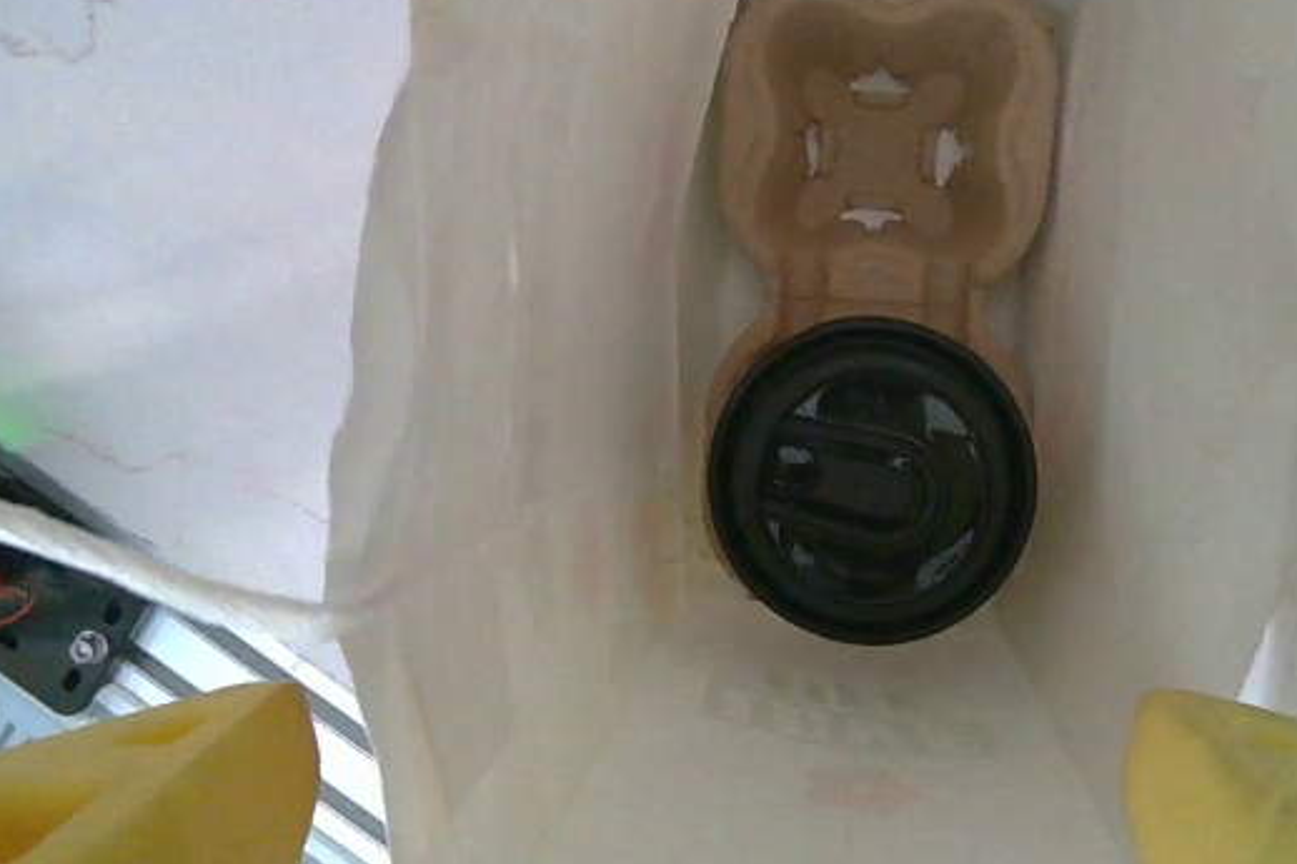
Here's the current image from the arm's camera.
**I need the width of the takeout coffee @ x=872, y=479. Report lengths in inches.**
3.4in

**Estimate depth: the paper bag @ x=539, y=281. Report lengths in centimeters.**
Roughly 17.4cm from the viewpoint.

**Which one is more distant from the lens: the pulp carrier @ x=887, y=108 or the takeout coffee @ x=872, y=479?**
The farther one is the pulp carrier.

